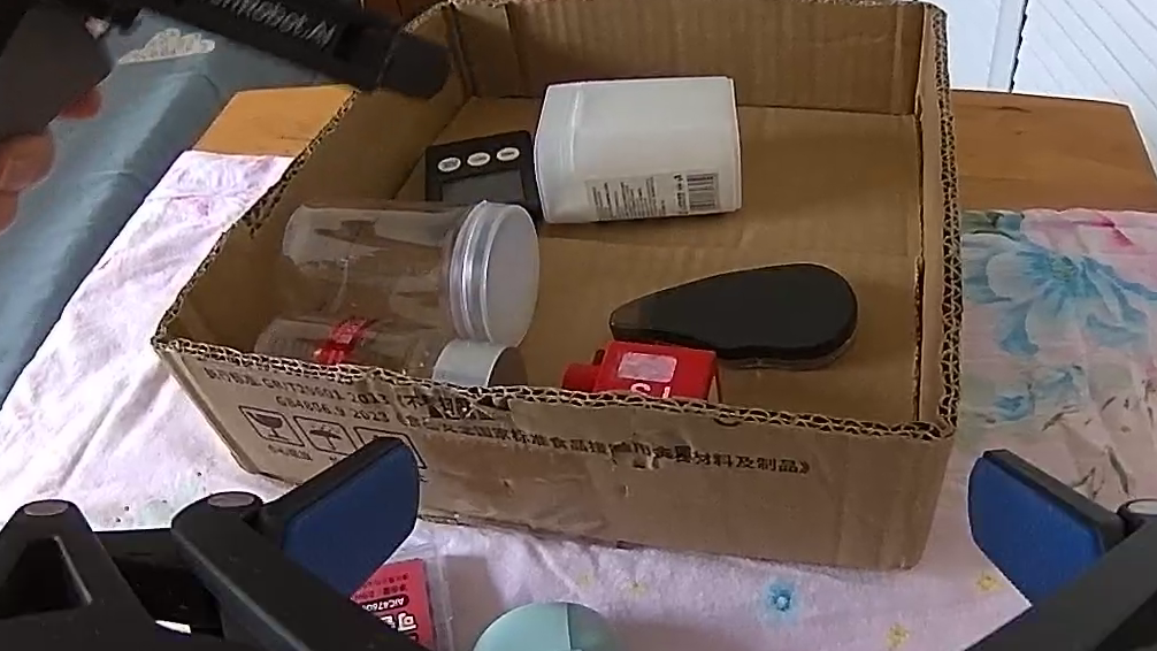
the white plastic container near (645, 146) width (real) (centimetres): 8.2
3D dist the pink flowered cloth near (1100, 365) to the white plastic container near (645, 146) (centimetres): 19.9
